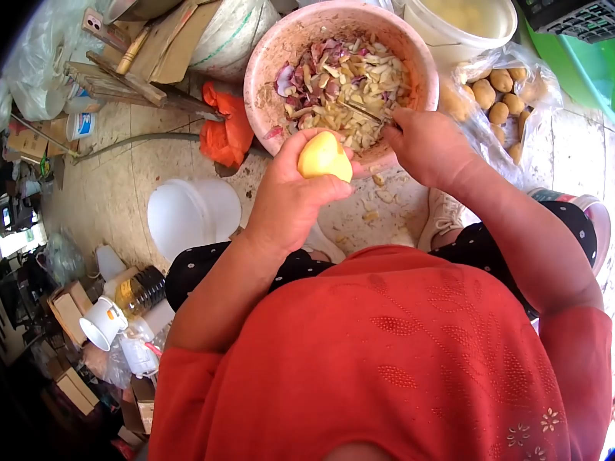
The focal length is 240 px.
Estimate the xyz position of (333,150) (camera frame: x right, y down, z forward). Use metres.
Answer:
(0.023, -0.073, 0.207)

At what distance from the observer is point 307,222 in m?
0.20

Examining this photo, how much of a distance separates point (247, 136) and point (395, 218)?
0.47 metres

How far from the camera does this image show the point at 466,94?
374 millimetres

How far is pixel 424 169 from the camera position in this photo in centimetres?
21.0

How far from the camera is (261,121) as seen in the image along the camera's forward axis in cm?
46.0

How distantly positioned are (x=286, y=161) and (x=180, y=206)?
427 mm

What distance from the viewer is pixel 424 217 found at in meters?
0.59

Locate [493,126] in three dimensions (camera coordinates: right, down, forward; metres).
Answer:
(0.456, -0.257, 0.409)

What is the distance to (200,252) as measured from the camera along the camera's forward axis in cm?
34.4

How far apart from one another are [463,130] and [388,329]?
1.662 ft

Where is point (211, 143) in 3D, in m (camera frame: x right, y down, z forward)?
(-0.296, -0.258, 0.642)

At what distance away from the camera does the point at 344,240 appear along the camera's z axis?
66.1cm

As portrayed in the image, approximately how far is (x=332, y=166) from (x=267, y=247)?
3.69 inches

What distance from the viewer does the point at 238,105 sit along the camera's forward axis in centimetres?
57.2

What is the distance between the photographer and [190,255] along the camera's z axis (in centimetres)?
33.2

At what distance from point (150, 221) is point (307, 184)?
58.5 centimetres
